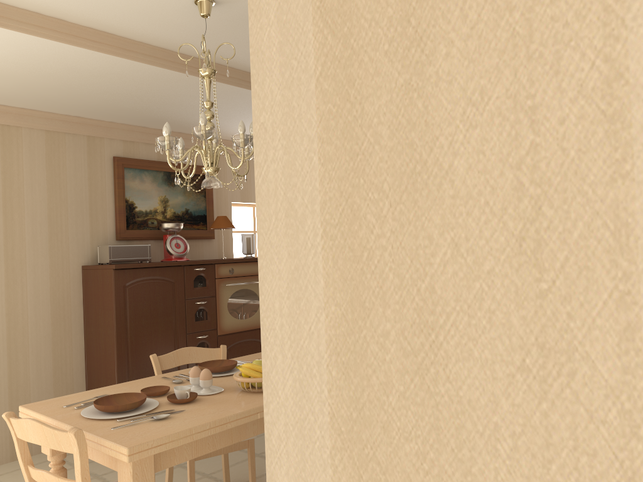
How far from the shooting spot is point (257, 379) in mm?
2404

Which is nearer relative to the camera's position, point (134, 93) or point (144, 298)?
point (134, 93)

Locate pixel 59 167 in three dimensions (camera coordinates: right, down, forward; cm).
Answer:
(-199, -56, 423)

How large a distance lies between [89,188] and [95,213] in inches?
8.0

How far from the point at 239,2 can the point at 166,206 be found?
2.55 metres

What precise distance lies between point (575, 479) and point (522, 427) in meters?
0.03

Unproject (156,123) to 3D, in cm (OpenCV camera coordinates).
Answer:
(-137, -98, 461)

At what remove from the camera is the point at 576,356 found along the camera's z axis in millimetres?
214

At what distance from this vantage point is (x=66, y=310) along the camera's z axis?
4.22 meters

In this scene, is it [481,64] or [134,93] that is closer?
[481,64]

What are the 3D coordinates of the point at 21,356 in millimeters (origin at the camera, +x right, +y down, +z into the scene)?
(-2137, 826, 3968)

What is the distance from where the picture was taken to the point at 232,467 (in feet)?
11.9

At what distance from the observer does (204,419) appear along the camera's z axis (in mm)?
2084

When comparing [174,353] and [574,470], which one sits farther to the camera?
[174,353]

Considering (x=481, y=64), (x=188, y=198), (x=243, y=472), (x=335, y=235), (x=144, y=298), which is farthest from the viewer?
(x=188, y=198)

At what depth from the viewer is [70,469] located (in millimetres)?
3704

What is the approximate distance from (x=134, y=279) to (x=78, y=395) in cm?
166

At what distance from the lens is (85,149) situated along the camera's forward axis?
438 centimetres

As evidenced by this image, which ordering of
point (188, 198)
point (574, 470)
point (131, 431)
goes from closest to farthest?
point (574, 470)
point (131, 431)
point (188, 198)

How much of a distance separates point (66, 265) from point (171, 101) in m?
1.49

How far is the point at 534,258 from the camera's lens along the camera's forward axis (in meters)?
0.22

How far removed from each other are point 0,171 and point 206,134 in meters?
2.31

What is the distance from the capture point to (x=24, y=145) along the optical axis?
4.04m
